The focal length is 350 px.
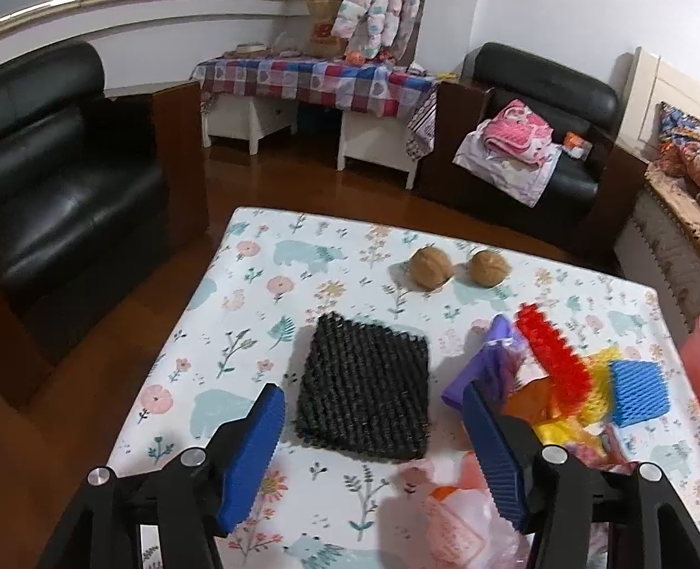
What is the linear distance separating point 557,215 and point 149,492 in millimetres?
1518

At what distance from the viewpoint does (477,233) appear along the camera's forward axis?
1.342 meters

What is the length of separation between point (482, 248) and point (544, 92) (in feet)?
5.336

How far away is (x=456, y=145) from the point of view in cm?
129.5

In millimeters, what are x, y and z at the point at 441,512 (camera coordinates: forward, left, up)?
(138, -42, -110)

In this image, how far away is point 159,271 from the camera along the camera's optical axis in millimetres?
1025

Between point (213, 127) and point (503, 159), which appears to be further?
point (213, 127)

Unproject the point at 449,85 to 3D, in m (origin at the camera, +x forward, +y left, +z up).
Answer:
(1.168, -0.371, 0.786)

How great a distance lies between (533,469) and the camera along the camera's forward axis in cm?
6.5

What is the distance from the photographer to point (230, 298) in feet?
0.906

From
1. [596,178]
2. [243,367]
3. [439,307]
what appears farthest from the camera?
[596,178]

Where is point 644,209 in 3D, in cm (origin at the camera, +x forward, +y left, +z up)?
(98.1, -114.1, 31.3)

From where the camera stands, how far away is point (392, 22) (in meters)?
1.364

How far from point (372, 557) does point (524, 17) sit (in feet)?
7.296

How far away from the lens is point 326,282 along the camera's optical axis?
30.3 cm

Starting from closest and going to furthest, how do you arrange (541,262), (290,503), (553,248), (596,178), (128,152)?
(290,503)
(541,262)
(128,152)
(596,178)
(553,248)

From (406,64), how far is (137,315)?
5.769 feet

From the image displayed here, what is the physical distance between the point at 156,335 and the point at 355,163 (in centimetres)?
127.6

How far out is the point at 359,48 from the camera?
1397 mm

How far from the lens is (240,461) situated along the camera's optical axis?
7.5 cm

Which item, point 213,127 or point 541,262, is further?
point 213,127

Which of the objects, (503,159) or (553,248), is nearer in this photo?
(503,159)

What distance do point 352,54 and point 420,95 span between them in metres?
0.399
